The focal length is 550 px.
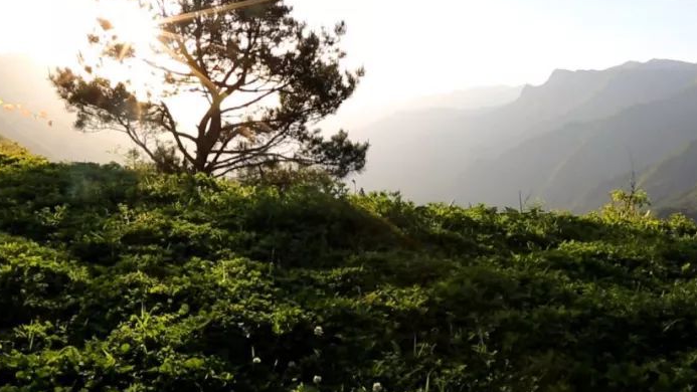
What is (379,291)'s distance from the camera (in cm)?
516

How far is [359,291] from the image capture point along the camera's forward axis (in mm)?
5244

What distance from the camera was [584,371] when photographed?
153 inches

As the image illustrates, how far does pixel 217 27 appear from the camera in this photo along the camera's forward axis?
1800 cm

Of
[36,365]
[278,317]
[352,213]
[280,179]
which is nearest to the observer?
[36,365]

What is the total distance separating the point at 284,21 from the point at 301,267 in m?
14.3

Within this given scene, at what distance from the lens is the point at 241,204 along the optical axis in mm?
8116

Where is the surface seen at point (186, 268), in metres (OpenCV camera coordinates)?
(-1.64, 0.74, 5.60)

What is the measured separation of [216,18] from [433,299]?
15310mm

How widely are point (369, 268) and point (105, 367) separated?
9.64ft

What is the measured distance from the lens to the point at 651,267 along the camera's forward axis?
6.01 meters

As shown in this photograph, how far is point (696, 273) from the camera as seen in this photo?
5874mm

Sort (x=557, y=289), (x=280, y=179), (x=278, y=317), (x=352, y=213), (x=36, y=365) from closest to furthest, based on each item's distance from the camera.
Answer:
(x=36, y=365)
(x=278, y=317)
(x=557, y=289)
(x=352, y=213)
(x=280, y=179)

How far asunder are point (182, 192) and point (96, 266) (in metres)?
3.52

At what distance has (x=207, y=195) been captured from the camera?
8.92 metres

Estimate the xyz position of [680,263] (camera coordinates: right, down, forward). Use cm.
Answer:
(375, 77, 619)

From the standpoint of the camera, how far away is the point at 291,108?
19.4m

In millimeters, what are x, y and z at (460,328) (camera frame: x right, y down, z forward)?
(923, 1096, 4526)

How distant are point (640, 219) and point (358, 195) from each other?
4768 millimetres

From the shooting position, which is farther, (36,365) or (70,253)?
(70,253)

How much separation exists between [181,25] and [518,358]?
1678cm

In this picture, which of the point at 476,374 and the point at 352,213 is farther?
the point at 352,213

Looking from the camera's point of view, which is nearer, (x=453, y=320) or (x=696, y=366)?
(x=696, y=366)
